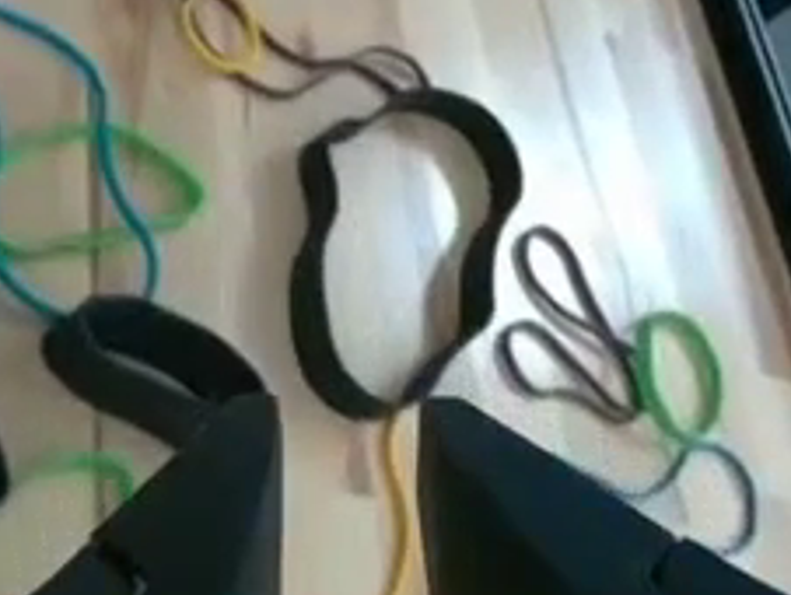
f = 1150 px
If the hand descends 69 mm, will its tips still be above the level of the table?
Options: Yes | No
Yes
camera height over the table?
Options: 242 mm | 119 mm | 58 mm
242 mm
